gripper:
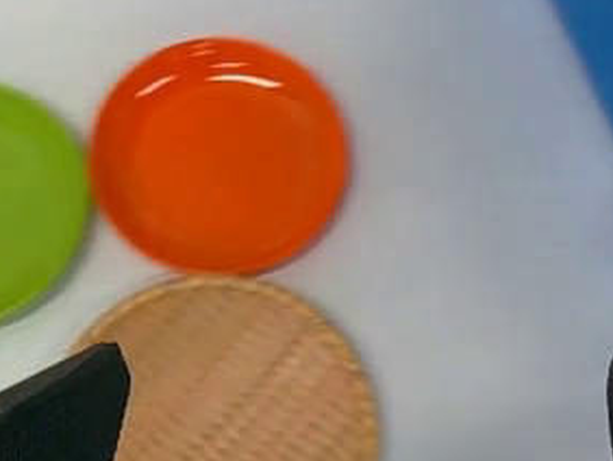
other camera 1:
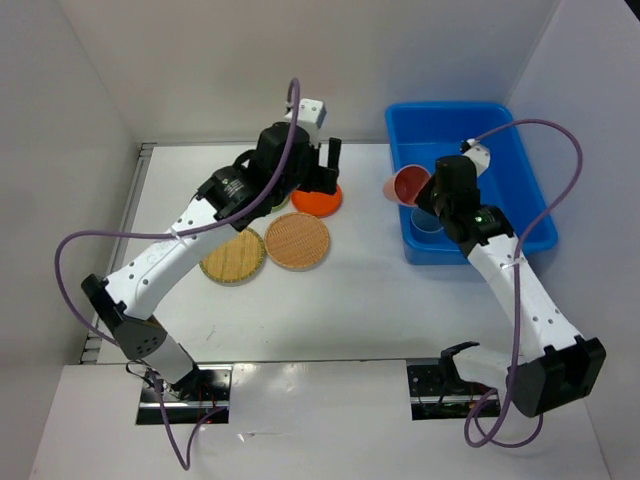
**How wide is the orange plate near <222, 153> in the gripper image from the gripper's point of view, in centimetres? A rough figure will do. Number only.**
15

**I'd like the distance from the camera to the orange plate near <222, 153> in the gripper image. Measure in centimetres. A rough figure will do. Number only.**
51

